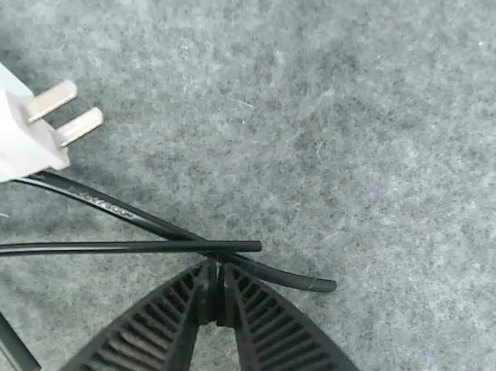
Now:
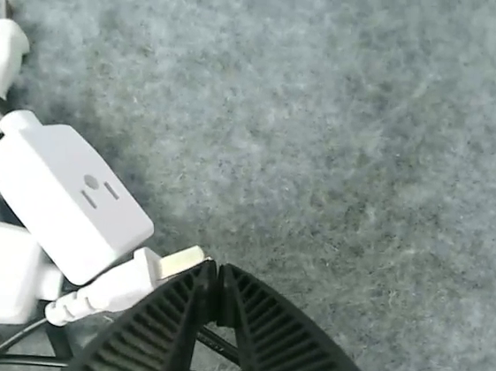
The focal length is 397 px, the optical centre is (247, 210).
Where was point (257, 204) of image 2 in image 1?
[156, 66]
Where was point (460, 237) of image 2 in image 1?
[381, 77]
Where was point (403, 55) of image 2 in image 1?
out of view
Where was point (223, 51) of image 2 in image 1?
out of view
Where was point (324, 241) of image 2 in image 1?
[236, 98]
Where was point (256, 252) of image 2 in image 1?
[163, 119]
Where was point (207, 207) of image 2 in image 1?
[98, 76]
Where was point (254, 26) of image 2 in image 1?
out of view
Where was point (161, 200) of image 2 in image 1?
[43, 74]
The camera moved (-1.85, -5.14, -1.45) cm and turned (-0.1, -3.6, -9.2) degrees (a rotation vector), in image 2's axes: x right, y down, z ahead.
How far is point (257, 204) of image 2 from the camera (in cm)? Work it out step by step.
Match in image 1: (156, 66)
Lens distortion: small
Without the rotation = (156, 66) rotated by (0.1, 3.6, 9.2) degrees = (206, 56)
Parallax in y = 56 - 204 = -148 px
Pixels from centre = 56 - 210 = -154 px
Depth = (focal length * move down - pixels from centre * move ahead) / parallax = (397 * (-5.14) - (-154) * (-1.45)) / (-148) = (-2040.58 - 223.3) / (-148) = -2263.88 / (-148) = 15.3 cm
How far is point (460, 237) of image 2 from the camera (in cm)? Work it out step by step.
Match in image 1: (381, 77)
Lens distortion: small
Without the rotation = (381, 77) rotated by (0.1, 3.6, 9.2) degrees = (430, 99)
Parallax in y = 99 - 237 = -138 px
Pixels from centre = 99 - 210 = -111 px
Depth = (focal length * move down - pixels from centre * move ahead) / parallax = (397 * (-5.14) - (-111) * (-1.45)) / (-138) = (-2040.58 - 160.95) / (-138) = -2201.53 / (-138) = 16.0 cm
